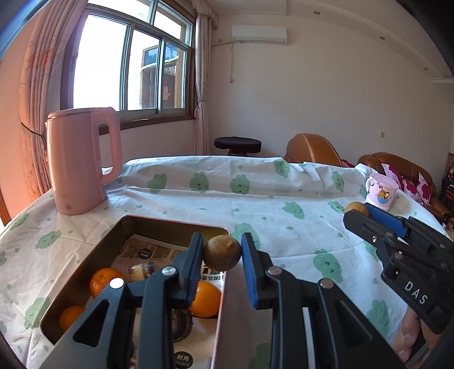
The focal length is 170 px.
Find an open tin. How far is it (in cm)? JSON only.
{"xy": [100, 257], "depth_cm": 15.7}
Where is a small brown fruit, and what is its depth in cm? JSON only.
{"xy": [222, 253], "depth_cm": 10.7}
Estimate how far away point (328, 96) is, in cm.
182.0
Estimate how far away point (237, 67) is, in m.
2.005
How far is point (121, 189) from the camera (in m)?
0.355
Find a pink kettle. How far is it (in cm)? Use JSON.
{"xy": [80, 162], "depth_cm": 25.3}
